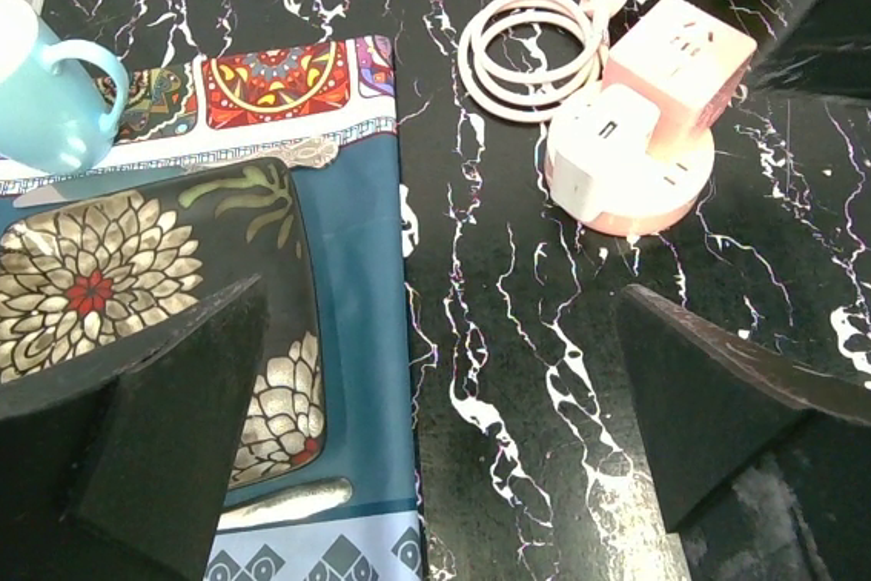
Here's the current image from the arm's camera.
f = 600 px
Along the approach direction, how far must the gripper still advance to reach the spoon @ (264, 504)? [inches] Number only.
0.2
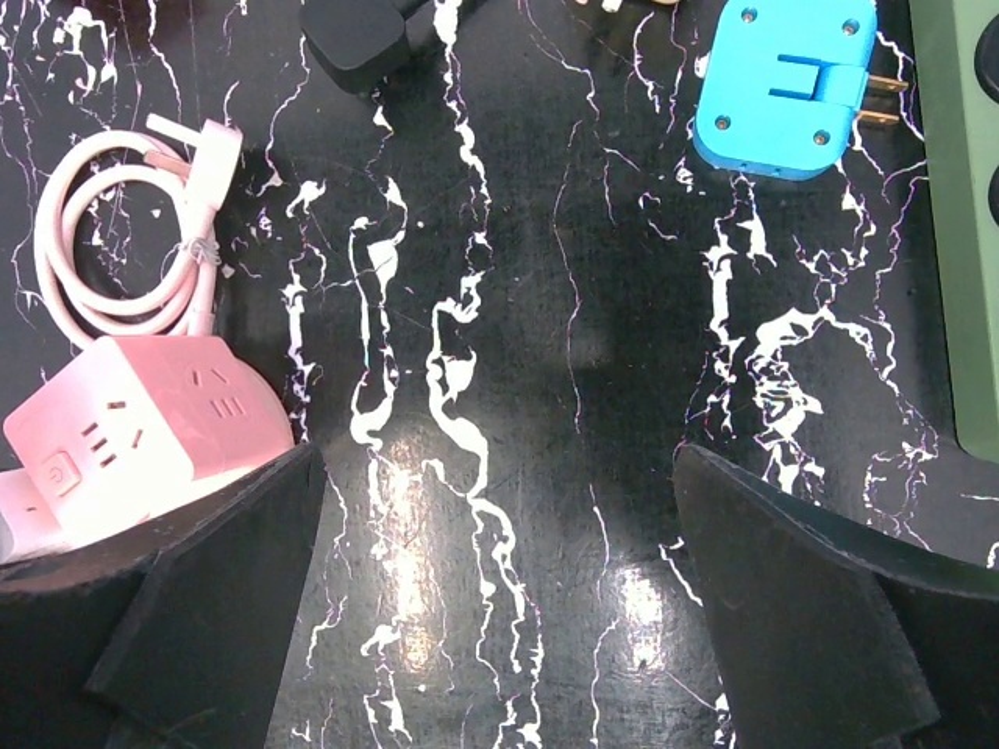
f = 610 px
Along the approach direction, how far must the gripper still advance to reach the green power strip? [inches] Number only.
3.7
